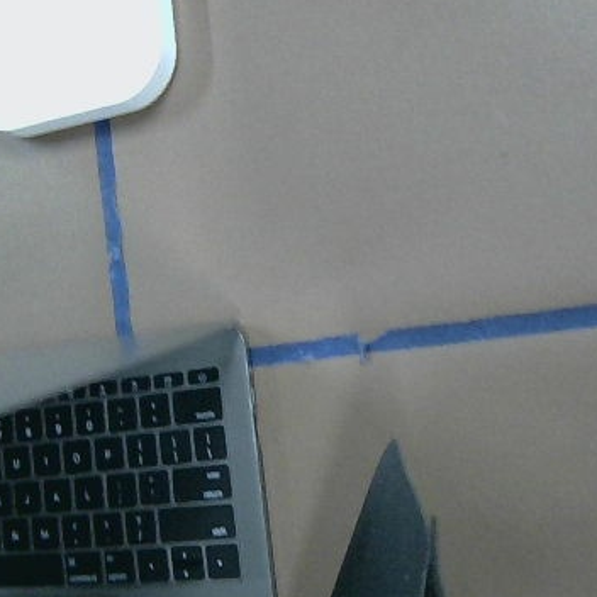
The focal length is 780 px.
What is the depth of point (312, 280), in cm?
37.0
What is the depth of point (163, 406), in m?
0.39
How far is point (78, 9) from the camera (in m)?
0.40
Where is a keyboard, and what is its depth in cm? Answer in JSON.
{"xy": [97, 487], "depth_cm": 39.8}
